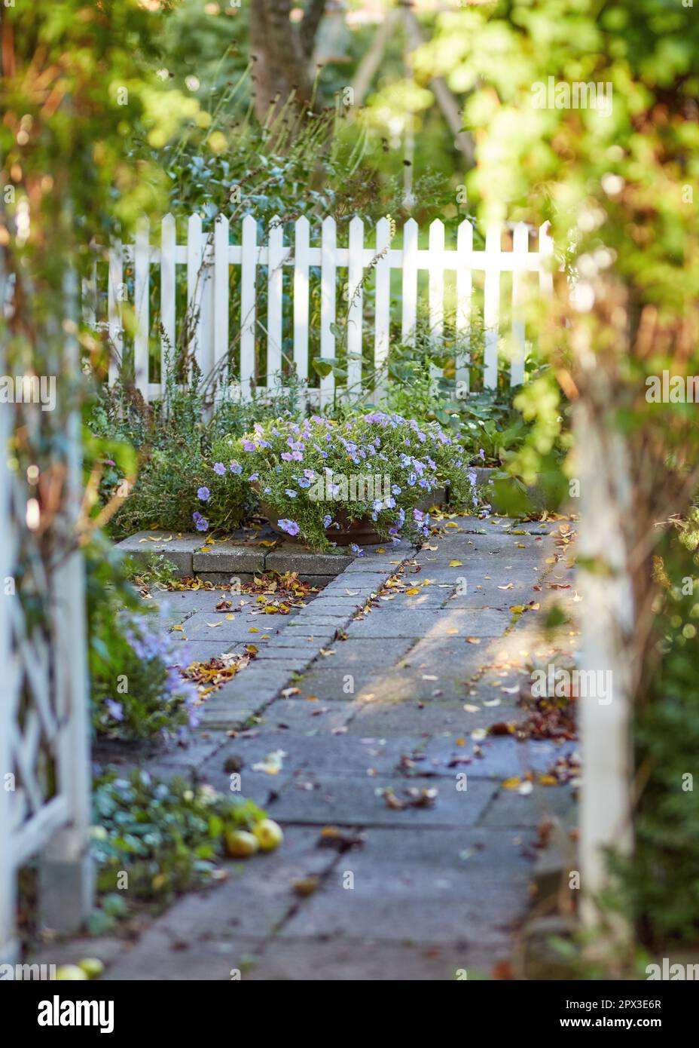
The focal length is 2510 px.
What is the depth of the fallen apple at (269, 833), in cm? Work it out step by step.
Endpoints: (266, 818), (266, 853)
Real size ≈ 8.3 cm
Apparent size = 853 - 818 = 35 px
Depth = focal length · real size / apparent size = 2510 · 8.3 / 35 = 595.2 cm
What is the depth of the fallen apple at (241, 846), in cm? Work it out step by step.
Endpoints: (224, 844), (258, 844)
Real size ≈ 7.9 cm
Apparent size = 258 - 224 = 34 px
Depth = focal length · real size / apparent size = 2510 · 7.9 / 34 = 583.2 cm
